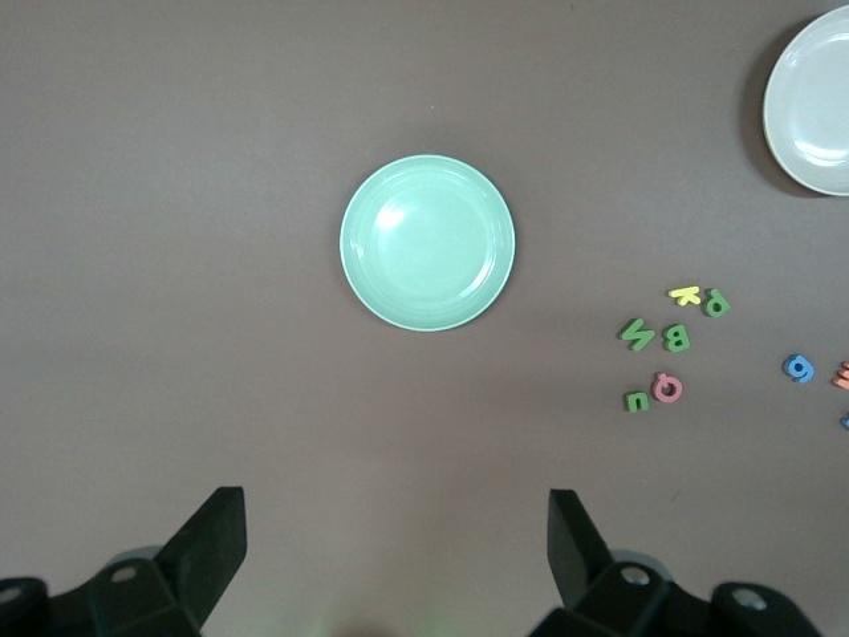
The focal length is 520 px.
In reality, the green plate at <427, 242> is twenty centimetres wide.
